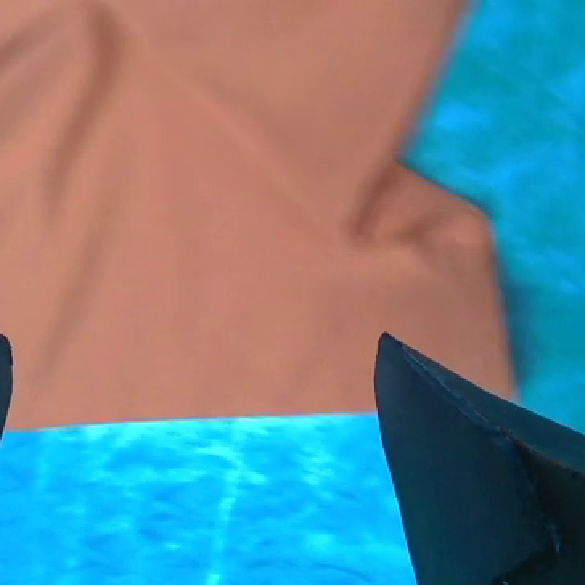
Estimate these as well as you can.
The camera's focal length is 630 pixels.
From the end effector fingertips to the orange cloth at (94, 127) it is 18 centimetres.
